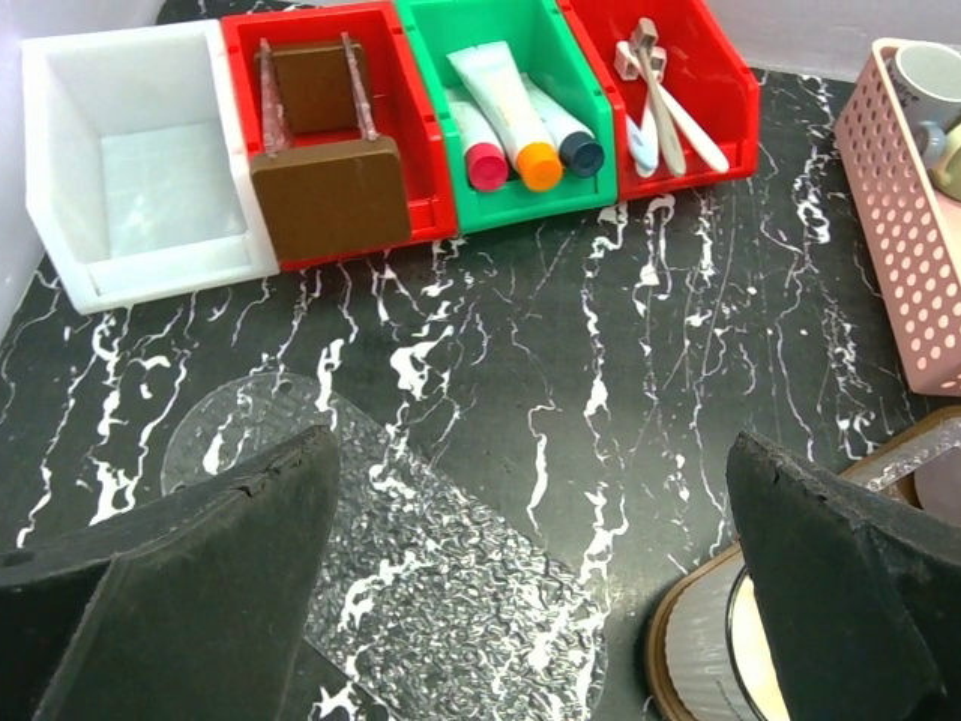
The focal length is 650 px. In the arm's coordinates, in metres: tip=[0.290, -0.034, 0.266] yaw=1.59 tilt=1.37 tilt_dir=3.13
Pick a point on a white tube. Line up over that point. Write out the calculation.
White tube: pixel (485, 66)
Going straight down, the gripper lands at: (483, 602)
Error right in the picture ≈ -0.016 m
Error up in the picture ≈ 0.379 m
Picture right, in the arm's axes = (cos(yaw), sin(yaw)) = (cos(1.59), sin(1.59)) = (-0.019, 1.000)
Picture up, in the arm's axes = (-sin(yaw), cos(yaw)) = (-1.000, -0.019)
Move = error right × picture right + error up × picture up = -0.016 × (-0.019, 1.000) + 0.379 × (-1.000, -0.019) = (-0.379, -0.023) m
Goal = tip + move = (0.290, -0.034) + (-0.379, -0.023) = (-0.089, -0.057) m
Length of the move = √((-0.379)² + (-0.023)²) = 0.380 m
Lined up before moving (within 0.02 m)? 0.380 ≥ 0.02, so no
